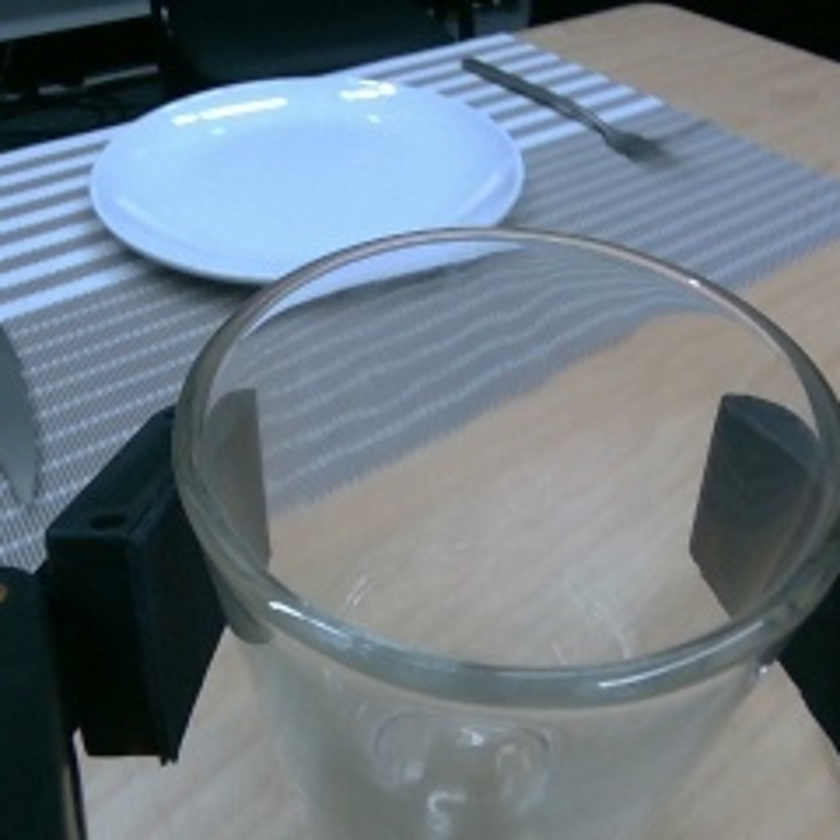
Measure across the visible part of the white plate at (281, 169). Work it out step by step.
Real size ≈ 20.1 cm
Edge pixels: (101, 222), (491, 120)
Size in pixels = √((491 − 101)² + (222 − 120)²) = 403 px
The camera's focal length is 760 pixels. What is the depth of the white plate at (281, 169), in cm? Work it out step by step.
Depth = focal length × real size / size in pixels = 760 × 20.1 / 403 = 37.9 cm
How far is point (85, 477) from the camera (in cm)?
24.3
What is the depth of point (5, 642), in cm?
6.2
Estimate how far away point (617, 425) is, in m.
0.125
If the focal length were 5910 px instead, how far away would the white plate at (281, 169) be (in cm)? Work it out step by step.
Depth = focal length × real size / size in pixels = 5910 × 20.1 / 403 = 294.8 cm
